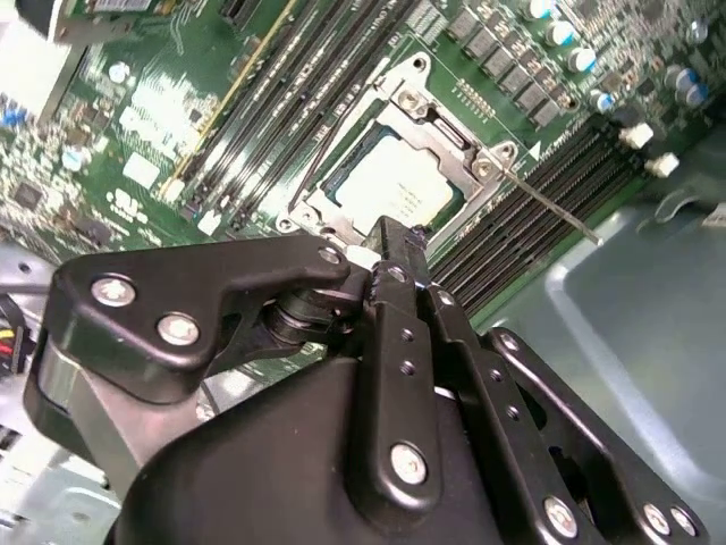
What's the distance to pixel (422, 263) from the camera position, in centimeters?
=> Around 14.4 centimeters.
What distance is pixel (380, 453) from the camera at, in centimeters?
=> Around 6.2 centimeters.
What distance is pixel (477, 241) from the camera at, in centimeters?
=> Around 22.3 centimeters.
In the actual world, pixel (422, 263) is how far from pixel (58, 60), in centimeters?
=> Around 16.3 centimeters.
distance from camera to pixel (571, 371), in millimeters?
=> Around 188 millimeters.
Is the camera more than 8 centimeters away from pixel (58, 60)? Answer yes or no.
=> Yes.
